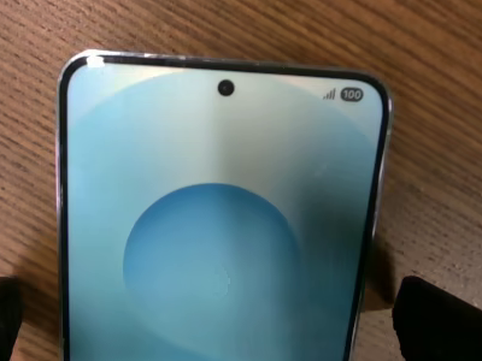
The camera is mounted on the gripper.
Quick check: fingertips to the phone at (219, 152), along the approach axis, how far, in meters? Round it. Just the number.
0.01
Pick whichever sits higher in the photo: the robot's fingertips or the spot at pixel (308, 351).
the robot's fingertips
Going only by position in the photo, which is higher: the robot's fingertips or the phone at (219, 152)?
the phone at (219, 152)
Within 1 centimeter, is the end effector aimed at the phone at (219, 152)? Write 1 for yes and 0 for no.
0
